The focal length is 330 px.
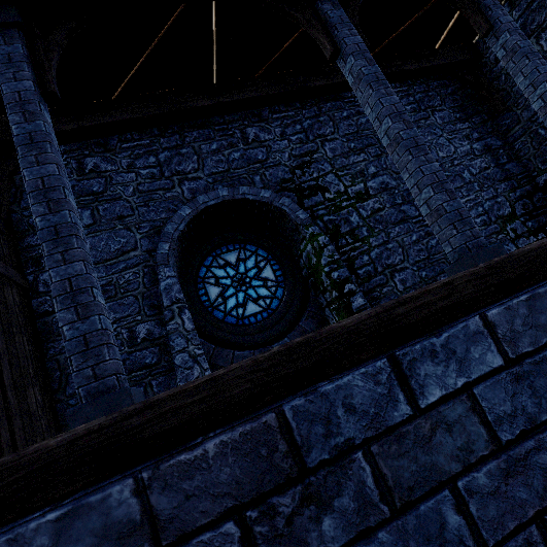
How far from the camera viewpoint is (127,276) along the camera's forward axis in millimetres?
6202

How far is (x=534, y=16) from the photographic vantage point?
780cm

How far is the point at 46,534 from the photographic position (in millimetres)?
709

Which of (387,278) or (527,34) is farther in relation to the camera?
(527,34)

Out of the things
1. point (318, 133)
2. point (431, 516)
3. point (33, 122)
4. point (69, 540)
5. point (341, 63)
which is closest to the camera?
point (69, 540)

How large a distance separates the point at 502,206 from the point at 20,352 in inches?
413

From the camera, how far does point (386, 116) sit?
487 centimetres

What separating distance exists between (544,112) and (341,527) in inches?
302

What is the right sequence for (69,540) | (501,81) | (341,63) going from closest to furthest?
(69,540), (341,63), (501,81)

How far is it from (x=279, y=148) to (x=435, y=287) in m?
7.30

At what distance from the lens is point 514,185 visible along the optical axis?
28.4ft

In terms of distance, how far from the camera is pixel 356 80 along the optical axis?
17.1 feet

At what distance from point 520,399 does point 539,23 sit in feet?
34.5

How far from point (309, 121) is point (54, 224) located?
6.62 metres

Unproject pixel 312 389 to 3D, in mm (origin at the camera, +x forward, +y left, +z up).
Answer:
(912, -111, -329)

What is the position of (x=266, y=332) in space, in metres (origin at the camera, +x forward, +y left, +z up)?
(7.27, 0.15, -1.32)

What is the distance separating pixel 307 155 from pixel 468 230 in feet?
15.0

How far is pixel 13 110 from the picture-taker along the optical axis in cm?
389

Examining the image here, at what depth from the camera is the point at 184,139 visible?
296 inches

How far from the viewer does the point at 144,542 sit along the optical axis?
729 mm

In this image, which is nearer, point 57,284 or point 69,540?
point 69,540

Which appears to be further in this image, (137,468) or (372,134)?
(372,134)

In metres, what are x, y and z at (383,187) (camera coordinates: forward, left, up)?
(7.93, -2.63, 2.02)
